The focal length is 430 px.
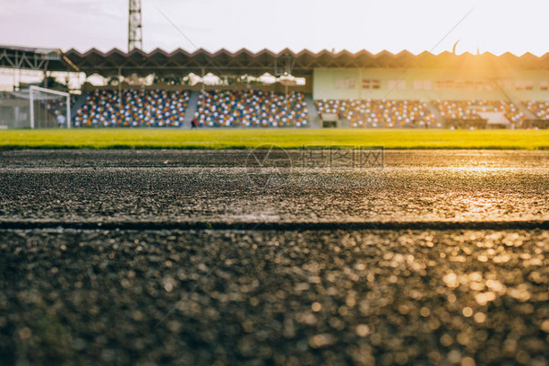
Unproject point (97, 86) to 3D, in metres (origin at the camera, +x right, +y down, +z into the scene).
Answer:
(-17.54, -9.65, 44.41)

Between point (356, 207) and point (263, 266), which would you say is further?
point (356, 207)

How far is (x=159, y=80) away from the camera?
146ft

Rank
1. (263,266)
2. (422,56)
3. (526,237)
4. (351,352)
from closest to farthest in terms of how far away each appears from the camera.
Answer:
1. (351,352)
2. (263,266)
3. (526,237)
4. (422,56)

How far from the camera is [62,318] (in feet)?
4.52

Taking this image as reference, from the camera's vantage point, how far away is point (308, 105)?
134 feet

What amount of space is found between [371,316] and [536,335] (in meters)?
0.45

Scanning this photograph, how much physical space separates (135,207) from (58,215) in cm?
47

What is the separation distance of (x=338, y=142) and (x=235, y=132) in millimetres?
10919

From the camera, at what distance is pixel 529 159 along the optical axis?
7461 millimetres

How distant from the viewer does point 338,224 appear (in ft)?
8.04

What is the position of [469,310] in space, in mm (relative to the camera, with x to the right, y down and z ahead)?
(604, 394, 1292)

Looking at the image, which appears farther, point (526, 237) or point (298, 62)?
point (298, 62)

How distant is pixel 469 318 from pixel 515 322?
0.13m

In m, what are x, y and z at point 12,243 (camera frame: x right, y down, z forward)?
(-1.27, 0.29, 2.24)

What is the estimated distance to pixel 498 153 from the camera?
8.79m

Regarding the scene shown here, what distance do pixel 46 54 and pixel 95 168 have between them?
40.1 m

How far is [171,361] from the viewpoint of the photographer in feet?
3.62

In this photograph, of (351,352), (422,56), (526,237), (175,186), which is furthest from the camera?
(422,56)

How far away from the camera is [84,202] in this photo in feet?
11.2

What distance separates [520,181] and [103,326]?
4426 mm

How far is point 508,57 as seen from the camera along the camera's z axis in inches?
1476

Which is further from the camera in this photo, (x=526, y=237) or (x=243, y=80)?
(x=243, y=80)
